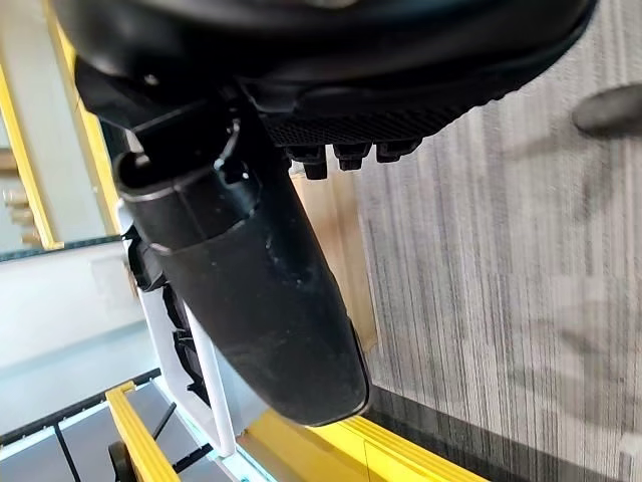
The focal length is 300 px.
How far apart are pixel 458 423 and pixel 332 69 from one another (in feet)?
2.900

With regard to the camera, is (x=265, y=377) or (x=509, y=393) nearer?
(x=265, y=377)

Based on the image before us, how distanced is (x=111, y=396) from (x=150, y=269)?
2.285ft

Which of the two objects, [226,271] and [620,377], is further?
[620,377]

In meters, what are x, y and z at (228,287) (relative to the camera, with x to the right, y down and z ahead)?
(-0.021, 0.008, 0.067)

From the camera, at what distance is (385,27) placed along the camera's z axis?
43mm

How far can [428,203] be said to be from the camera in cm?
68.1

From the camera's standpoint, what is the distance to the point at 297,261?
0.072 meters

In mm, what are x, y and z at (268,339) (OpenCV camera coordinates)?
(-13, 22, 75)

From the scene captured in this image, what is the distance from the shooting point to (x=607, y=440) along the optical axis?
0.535m

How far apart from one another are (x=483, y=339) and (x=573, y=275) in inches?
8.57

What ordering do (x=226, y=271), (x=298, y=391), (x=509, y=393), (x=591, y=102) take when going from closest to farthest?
1. (x=226, y=271)
2. (x=298, y=391)
3. (x=591, y=102)
4. (x=509, y=393)

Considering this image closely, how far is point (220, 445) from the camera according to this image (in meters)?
0.563

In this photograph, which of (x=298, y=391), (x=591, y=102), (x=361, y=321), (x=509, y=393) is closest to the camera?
(x=298, y=391)

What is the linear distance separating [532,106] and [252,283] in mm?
637

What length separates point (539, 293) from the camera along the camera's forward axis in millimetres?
571

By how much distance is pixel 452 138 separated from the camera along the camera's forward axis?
24.30 inches

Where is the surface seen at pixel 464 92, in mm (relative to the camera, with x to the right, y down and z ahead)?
(26, -28, 54)

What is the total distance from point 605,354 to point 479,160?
40.5 centimetres

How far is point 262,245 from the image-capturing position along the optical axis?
0.215ft

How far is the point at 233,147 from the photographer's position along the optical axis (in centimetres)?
5.7

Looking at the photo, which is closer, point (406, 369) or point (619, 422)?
point (619, 422)

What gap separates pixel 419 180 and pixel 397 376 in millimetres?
530
